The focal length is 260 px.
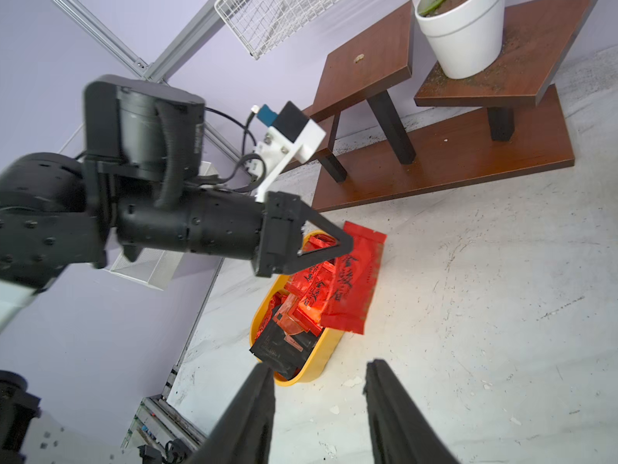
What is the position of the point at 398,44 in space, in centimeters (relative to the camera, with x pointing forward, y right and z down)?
(32.7, 11.7, -22.6)

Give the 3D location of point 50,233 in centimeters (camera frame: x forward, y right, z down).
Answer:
(17.0, -16.4, 0.1)

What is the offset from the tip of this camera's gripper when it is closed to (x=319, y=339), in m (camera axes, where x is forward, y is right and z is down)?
(0.306, 0.013, 0.104)

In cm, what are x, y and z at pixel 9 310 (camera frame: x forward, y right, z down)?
(19.1, -21.0, 5.1)

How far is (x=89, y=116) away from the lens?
6.41 inches

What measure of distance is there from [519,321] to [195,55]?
814mm

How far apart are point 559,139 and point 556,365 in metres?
0.290

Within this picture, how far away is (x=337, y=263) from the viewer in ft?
0.901

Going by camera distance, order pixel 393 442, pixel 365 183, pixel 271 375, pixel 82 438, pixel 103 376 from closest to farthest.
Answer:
pixel 393 442 < pixel 271 375 < pixel 82 438 < pixel 365 183 < pixel 103 376

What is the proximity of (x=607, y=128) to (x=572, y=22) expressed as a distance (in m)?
0.170

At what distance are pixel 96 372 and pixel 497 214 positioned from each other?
91.0cm

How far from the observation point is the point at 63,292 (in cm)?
60.8

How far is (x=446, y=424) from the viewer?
0.318 metres

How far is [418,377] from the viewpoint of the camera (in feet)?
1.174

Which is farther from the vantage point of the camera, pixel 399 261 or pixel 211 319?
pixel 211 319

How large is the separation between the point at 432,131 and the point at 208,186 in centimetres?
45.4

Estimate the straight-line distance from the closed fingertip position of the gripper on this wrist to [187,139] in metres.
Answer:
0.164

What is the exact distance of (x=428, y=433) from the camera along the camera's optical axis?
63mm

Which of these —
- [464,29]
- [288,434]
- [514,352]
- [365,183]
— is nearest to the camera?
[464,29]

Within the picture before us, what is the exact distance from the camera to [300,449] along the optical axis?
0.412 metres

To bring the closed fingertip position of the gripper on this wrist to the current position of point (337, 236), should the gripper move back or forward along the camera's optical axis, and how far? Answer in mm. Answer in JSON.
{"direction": "forward", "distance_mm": 167}

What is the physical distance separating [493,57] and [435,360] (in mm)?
370

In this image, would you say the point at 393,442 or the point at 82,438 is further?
the point at 82,438

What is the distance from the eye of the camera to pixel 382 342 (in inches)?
16.07

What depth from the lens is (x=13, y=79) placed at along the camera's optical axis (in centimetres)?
56.3

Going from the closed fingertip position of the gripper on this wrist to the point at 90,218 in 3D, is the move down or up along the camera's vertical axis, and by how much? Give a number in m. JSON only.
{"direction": "up", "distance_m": 0.057}

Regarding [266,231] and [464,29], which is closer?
[266,231]
